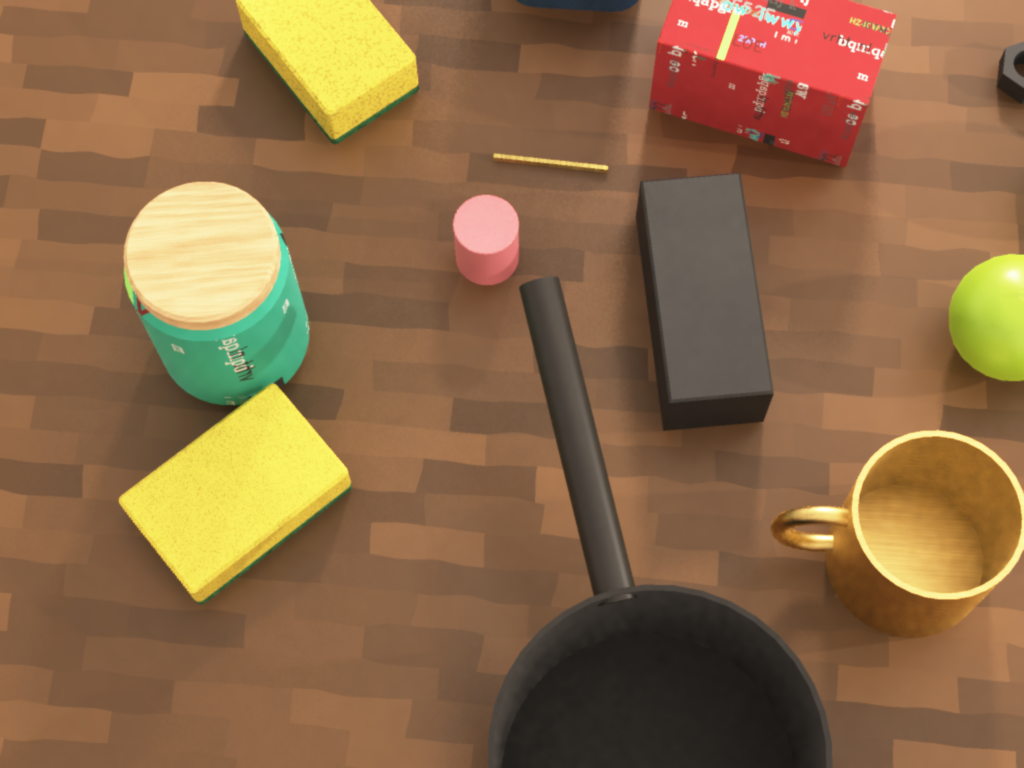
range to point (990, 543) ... 102.0 cm
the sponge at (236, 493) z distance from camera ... 102.6 cm
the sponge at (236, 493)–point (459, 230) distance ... 19.7 cm
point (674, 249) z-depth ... 105.3 cm
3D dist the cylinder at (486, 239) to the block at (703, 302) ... 12.9 cm
